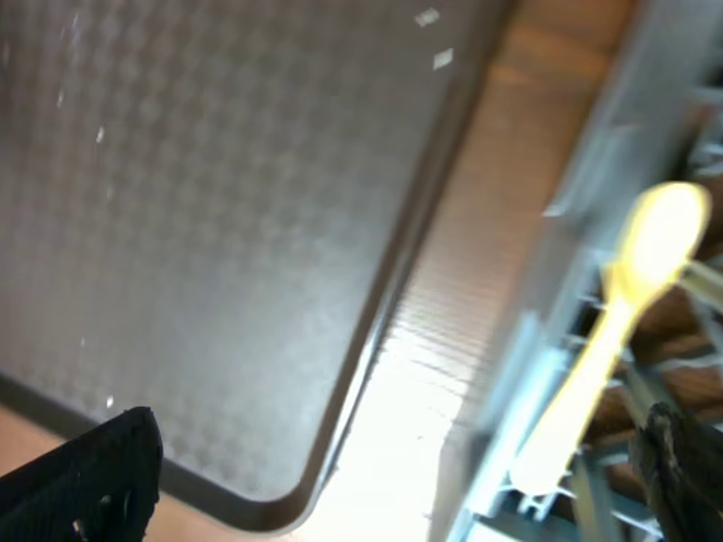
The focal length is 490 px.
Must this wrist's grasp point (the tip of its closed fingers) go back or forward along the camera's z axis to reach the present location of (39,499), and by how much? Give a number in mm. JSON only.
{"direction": "back", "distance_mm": 26}

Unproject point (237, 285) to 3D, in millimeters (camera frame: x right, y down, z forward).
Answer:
(-70, 8, 283)

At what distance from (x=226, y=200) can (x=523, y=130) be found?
16.1 centimetres

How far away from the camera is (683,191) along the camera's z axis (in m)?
0.18

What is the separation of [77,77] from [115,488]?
0.28m

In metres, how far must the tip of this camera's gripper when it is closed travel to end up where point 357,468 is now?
0.21

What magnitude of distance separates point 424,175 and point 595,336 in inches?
4.31

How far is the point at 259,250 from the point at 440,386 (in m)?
0.12

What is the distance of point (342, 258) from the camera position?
0.26m

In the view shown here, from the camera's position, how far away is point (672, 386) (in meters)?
0.23

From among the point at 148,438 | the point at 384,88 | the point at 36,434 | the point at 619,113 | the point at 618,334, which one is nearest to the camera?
the point at 148,438

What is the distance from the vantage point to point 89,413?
13.21 inches

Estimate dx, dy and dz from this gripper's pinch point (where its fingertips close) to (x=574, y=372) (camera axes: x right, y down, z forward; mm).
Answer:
(90, 11, 119)

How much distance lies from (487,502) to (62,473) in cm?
13.2

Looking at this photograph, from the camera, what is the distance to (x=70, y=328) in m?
0.33

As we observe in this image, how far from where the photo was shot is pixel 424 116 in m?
0.24

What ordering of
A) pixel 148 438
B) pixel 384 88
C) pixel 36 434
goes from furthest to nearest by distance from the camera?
1. pixel 36 434
2. pixel 384 88
3. pixel 148 438

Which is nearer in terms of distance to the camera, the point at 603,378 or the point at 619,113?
the point at 619,113

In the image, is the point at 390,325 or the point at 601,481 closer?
the point at 601,481

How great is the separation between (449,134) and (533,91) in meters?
0.04

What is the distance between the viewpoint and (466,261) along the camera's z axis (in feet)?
0.81

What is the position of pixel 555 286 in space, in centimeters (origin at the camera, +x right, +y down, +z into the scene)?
(6.6, 0.5, 16.2)

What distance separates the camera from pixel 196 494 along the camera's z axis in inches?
12.52

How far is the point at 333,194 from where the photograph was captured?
0.26m

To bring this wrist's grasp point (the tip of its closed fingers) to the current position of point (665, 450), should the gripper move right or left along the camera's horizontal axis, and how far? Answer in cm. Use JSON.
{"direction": "right", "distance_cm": 5.0}

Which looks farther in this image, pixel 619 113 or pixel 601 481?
pixel 601 481

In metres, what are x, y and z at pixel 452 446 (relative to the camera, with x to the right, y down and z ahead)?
(0.050, 0.095, 0.262)
